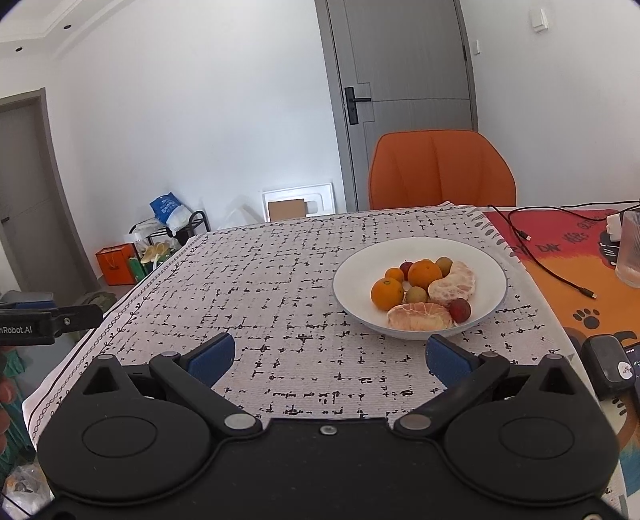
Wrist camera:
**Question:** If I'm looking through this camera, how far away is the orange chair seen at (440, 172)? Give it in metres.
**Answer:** 0.867 metres

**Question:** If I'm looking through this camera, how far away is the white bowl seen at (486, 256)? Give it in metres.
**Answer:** 0.345 metres

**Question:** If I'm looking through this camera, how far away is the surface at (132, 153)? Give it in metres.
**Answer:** 1.805 metres

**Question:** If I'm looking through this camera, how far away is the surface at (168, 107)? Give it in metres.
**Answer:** 1.646 metres

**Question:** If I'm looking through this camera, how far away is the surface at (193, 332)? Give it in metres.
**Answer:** 0.362 metres

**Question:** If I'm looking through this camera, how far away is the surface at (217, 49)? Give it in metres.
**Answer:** 1.454 metres

